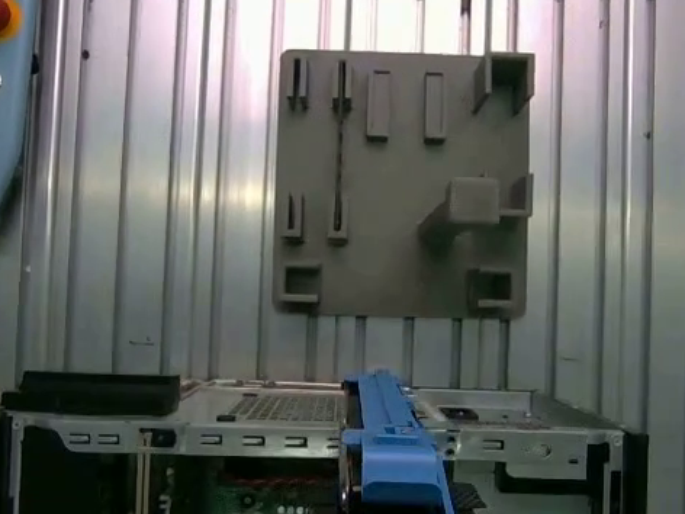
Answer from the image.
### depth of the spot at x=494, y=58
approximately 45.1 centimeters

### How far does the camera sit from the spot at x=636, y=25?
approximately 49.9 centimeters

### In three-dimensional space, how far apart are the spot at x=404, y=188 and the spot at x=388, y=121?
approximately 5.5 centimeters

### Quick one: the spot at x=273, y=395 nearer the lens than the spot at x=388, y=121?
yes

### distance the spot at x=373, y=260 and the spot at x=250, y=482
approximately 20.2 centimeters

